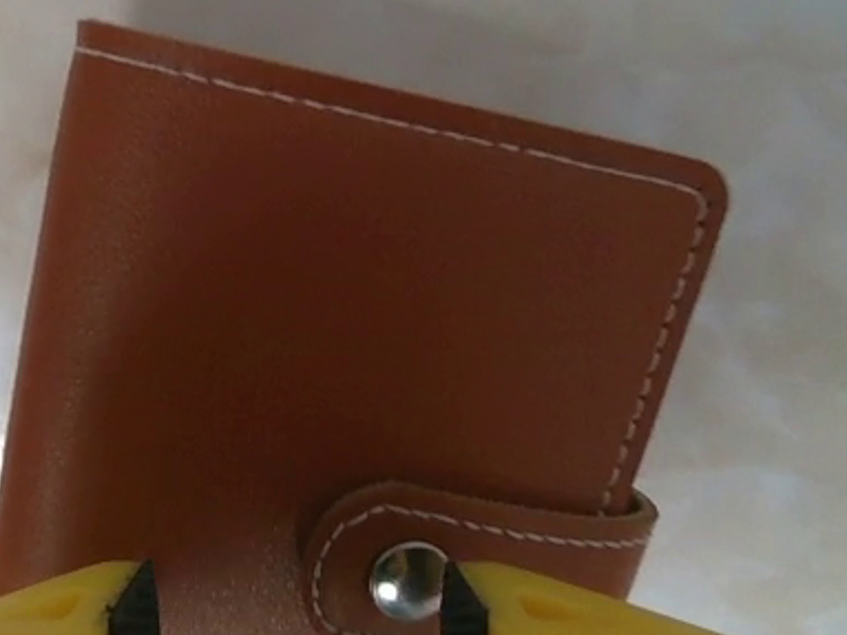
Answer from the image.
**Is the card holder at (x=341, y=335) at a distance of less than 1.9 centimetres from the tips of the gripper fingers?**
nope

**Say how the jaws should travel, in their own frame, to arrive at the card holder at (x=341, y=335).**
0.4 centimetres to the right, 2.6 centimetres up, 1.3 centimetres forward

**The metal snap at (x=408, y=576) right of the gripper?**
yep

